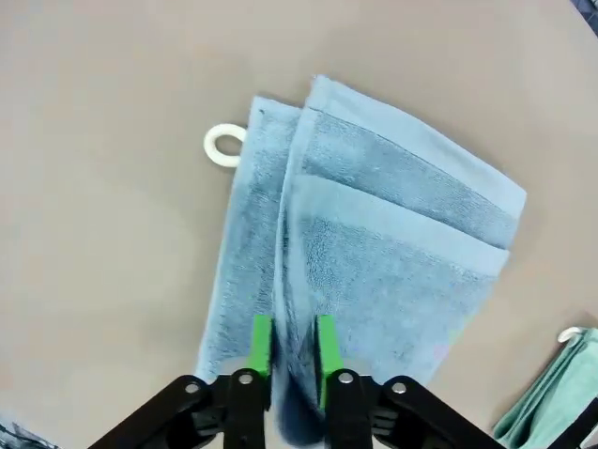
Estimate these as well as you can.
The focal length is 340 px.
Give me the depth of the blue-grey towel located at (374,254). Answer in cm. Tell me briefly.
18 centimetres.
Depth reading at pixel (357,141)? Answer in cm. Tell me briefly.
Somewhere near 16 centimetres.
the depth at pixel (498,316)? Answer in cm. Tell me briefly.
Somewhere near 24 centimetres.
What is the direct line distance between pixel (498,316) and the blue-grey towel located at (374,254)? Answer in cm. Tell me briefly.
Close to 15 centimetres.
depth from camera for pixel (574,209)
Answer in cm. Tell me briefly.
Around 21 centimetres.
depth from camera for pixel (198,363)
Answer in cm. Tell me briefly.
Somewhere near 21 centimetres.
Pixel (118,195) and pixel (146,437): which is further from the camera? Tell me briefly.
That would be pixel (118,195).
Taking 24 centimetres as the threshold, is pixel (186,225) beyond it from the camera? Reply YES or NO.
NO
